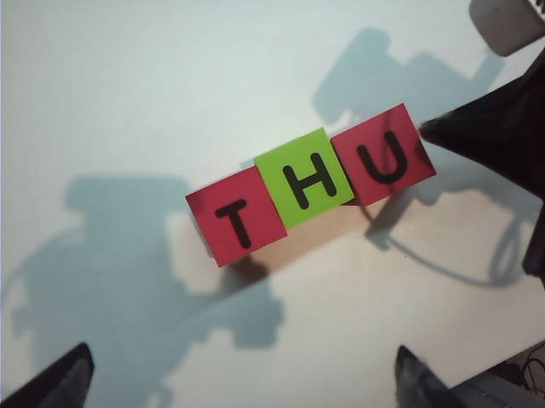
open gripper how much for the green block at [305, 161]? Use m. 0.049 m.
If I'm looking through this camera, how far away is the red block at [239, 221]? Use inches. 9.7 in.
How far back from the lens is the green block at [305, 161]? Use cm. 25.2 cm.
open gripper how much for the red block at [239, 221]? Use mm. 48 mm.
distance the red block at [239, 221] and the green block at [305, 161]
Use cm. 5.8 cm.
